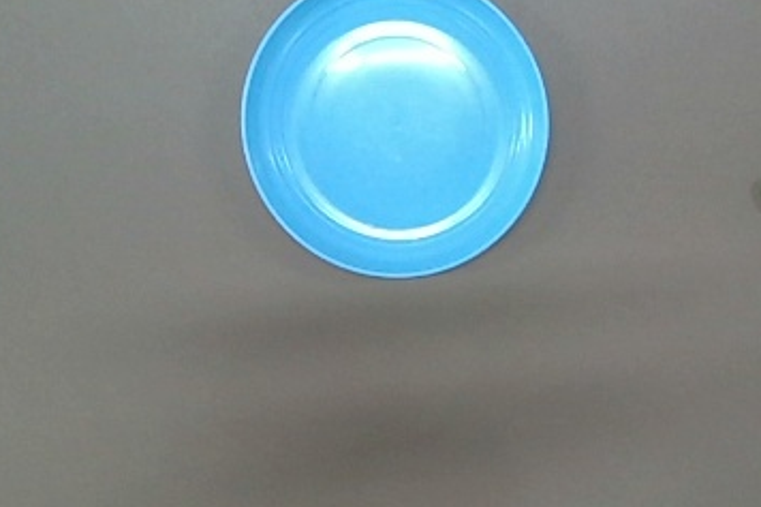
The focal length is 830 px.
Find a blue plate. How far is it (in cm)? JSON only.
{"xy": [396, 116], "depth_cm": 54.8}
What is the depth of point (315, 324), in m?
0.579
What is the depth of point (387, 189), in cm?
55.6
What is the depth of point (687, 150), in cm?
56.9
